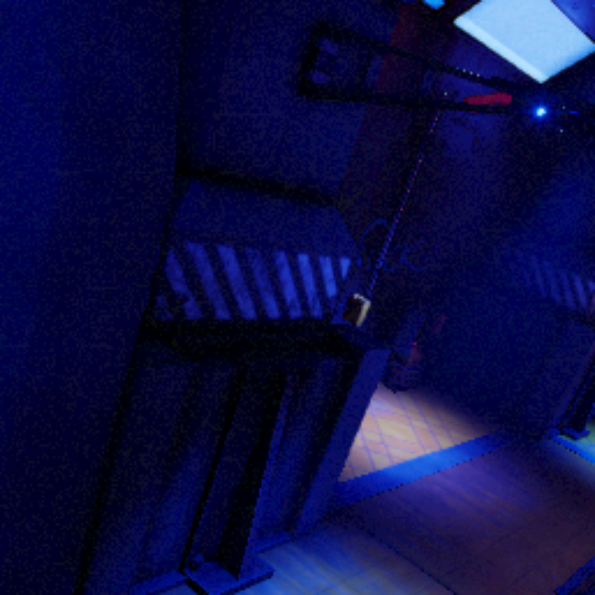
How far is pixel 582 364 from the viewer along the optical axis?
16441mm

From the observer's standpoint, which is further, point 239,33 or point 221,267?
point 221,267

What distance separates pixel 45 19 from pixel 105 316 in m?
1.85

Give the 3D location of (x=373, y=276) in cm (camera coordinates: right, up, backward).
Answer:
(148, 26, -1452)

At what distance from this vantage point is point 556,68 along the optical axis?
56.6ft

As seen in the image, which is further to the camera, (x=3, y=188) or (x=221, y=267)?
(x=221, y=267)

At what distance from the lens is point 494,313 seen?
58.2ft

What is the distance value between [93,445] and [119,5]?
3.09 metres

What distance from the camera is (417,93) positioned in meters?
6.79

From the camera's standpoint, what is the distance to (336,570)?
9.04 metres

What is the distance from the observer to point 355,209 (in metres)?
14.4

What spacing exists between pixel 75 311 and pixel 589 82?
14.9m

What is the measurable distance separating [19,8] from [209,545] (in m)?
5.48

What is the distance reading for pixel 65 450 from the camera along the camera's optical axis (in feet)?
18.8

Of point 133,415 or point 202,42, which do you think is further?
point 202,42

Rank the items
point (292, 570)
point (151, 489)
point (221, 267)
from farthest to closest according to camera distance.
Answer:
point (292, 570) → point (221, 267) → point (151, 489)

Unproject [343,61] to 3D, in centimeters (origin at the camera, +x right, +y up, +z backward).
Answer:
(47, 215, -790)

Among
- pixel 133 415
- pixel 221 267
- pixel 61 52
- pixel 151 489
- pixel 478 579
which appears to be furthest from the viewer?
pixel 478 579

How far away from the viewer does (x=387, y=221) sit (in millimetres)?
15436

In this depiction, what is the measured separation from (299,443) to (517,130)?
38.5ft

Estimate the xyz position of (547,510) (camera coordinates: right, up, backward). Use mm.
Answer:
(4686, -3985, -13160)

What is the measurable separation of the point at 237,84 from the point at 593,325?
13.3 m

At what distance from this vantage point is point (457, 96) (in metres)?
15.5
